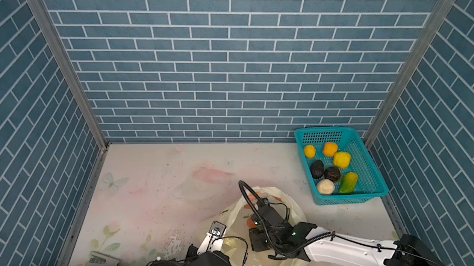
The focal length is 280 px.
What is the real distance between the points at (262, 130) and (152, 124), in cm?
48.4
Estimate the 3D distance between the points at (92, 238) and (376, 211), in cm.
102.4
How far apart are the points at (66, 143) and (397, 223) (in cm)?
126.4
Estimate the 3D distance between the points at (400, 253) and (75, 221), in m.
1.04
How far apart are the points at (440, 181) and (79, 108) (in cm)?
129.5
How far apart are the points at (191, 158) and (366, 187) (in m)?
0.71
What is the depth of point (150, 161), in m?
1.18
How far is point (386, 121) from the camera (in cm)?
115.3
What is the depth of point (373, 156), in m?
1.25
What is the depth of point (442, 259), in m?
0.85
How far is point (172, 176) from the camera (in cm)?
112.7
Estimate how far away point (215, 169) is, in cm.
114.9
